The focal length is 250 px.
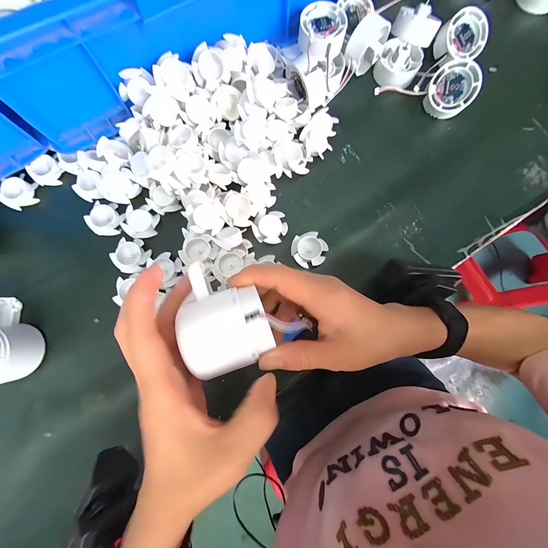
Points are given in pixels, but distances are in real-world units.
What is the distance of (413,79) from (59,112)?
1.365ft

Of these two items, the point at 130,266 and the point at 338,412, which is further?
the point at 338,412

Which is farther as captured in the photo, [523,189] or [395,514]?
[523,189]

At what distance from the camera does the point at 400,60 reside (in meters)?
0.31

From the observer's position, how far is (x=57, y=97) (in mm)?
247

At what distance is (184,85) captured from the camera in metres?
0.27

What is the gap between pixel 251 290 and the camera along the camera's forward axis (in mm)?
174

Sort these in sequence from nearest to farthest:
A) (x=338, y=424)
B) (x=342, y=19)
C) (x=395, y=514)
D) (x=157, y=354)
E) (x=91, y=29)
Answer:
(x=157, y=354) < (x=395, y=514) < (x=91, y=29) < (x=342, y=19) < (x=338, y=424)

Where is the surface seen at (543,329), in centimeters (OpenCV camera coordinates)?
(26.0, 5.4, 23.9)

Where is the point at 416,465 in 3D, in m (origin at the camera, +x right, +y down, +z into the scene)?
(0.121, 0.163, 0.211)

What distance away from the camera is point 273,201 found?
11.93 inches

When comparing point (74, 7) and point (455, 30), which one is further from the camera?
point (455, 30)

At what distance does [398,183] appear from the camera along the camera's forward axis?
1.012ft

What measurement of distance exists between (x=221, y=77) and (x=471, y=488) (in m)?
0.44

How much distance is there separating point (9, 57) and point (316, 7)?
309mm

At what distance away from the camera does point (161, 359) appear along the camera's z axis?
0.14 m

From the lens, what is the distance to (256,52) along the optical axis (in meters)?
0.28

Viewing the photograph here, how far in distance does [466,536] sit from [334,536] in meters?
0.09

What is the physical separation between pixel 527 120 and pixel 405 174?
0.18 m

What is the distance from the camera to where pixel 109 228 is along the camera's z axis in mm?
293

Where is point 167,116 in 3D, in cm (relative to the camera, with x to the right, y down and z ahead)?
(-12.1, -17.9, 28.1)

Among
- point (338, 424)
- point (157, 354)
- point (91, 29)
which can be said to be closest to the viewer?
point (157, 354)

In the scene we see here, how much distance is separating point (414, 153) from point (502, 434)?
311 millimetres
